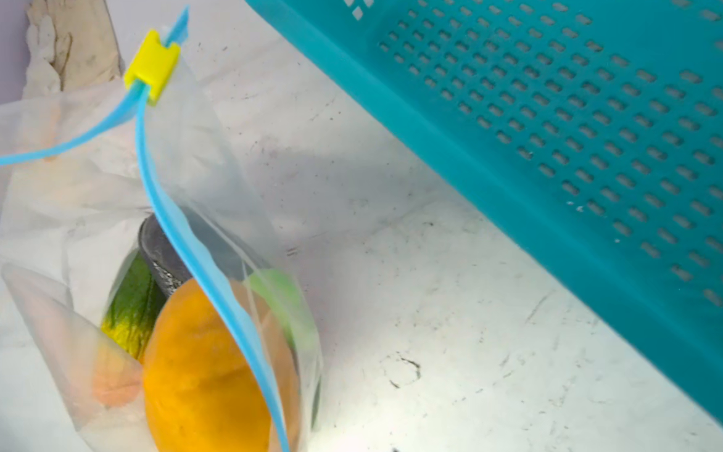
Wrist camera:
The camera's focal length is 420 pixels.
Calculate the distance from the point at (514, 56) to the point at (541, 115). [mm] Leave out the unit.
41
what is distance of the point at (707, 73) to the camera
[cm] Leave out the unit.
26
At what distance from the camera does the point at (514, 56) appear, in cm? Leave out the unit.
29
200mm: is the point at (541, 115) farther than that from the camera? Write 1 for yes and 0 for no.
1
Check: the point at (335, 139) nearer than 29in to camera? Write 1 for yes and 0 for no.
1
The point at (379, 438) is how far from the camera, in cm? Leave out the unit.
27
